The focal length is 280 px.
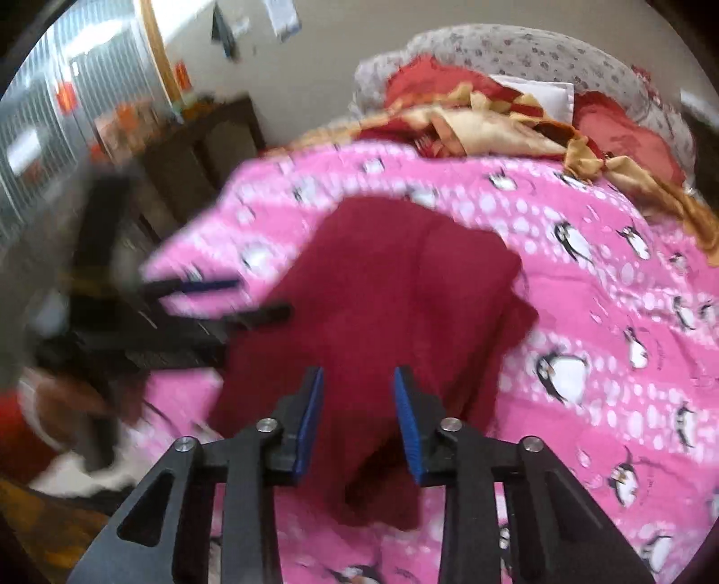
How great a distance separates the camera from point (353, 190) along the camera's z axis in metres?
0.363

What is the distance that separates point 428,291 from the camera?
17.7 cm

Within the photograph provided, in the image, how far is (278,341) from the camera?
196 millimetres

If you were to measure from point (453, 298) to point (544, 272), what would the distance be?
0.127 metres

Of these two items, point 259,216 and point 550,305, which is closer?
point 550,305

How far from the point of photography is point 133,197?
1472 mm

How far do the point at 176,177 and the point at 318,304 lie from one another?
252.7 cm

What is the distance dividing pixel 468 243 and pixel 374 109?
0.944 metres

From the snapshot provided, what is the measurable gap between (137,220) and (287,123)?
1392 mm

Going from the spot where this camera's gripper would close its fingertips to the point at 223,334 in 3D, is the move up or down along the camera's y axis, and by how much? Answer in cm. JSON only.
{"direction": "up", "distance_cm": 2.1}

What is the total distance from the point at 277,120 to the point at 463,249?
5.919 feet

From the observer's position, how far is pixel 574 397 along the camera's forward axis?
15.8 cm

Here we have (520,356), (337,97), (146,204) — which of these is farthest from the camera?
(146,204)

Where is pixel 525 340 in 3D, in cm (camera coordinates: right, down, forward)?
(13.2, 3.1, 19.4)

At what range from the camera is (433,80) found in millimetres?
577

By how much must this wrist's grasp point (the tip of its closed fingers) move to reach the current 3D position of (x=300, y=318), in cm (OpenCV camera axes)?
(-4.5, -2.4, 7.3)

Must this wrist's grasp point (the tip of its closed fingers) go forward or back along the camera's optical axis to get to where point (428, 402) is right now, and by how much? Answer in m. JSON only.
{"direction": "back", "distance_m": 0.043}

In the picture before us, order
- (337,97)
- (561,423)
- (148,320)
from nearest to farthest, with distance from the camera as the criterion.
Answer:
(148,320) → (561,423) → (337,97)

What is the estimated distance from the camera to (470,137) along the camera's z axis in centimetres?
31.6

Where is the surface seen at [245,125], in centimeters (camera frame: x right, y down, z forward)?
(-77.4, -118.8, 146.2)

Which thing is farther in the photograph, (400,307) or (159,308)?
(400,307)

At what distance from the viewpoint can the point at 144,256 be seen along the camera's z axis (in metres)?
1.755

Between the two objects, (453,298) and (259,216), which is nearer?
(453,298)

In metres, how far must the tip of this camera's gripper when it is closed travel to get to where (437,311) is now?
0.068

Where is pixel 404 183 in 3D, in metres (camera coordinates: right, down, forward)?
(0.056, -0.151, 0.328)

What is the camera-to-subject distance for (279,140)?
1578 millimetres

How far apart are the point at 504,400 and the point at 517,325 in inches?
2.23
